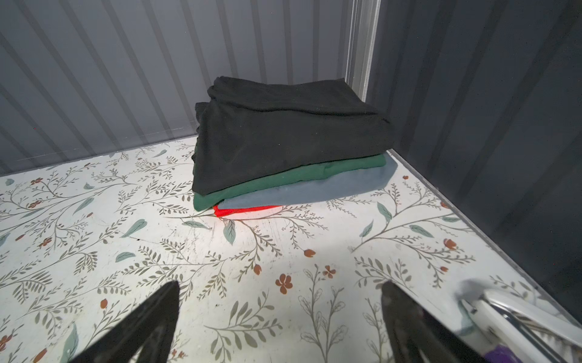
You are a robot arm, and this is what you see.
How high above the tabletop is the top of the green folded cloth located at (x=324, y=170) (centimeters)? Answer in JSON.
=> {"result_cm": 5.6}
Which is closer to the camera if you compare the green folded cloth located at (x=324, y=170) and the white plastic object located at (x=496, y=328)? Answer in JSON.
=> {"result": "white plastic object"}
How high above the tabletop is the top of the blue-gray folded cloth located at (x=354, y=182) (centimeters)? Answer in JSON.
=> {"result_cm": 3.8}
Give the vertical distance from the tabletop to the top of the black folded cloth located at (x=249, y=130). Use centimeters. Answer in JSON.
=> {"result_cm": 9.7}
